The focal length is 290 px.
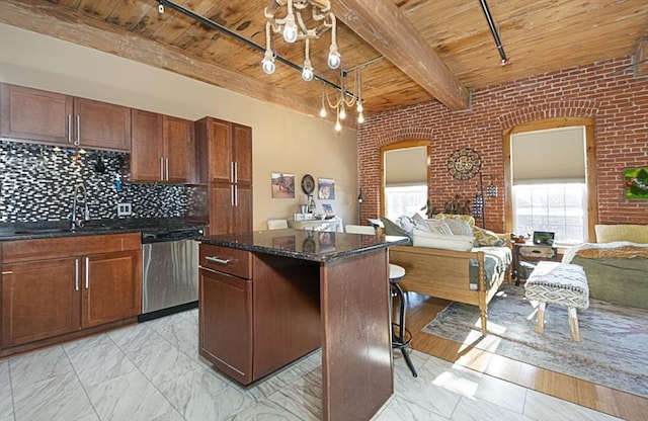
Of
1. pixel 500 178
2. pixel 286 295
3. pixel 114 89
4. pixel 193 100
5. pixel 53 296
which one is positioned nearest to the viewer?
pixel 286 295

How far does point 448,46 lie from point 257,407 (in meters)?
4.12

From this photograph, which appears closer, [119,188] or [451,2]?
[451,2]

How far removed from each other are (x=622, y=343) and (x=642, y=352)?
0.46 feet

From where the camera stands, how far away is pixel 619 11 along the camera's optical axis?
2.90 metres

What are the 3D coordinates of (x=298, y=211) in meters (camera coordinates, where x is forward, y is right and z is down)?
(5.09, -0.46, 0.01)

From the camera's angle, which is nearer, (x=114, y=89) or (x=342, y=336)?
(x=342, y=336)

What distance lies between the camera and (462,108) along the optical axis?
500 cm

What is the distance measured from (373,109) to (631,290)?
4.72m

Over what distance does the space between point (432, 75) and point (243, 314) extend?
137 inches

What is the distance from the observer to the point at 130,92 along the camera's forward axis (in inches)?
126

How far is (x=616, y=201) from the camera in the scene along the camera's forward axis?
3.89 meters

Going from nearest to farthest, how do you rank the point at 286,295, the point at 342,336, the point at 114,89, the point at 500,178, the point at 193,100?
1. the point at 342,336
2. the point at 286,295
3. the point at 114,89
4. the point at 193,100
5. the point at 500,178

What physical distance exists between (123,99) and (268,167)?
81.1 inches

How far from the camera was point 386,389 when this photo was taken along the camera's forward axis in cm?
172

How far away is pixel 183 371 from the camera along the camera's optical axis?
204 centimetres

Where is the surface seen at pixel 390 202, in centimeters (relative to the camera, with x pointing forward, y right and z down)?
(625, 145, -17)

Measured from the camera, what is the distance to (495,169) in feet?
15.7

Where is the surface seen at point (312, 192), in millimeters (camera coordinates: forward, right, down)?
(5367, -218, -332)

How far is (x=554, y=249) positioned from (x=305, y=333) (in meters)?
3.81

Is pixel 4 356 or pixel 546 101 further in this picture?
pixel 546 101

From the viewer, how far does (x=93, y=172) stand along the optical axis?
301 cm

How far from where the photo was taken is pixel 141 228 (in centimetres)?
286
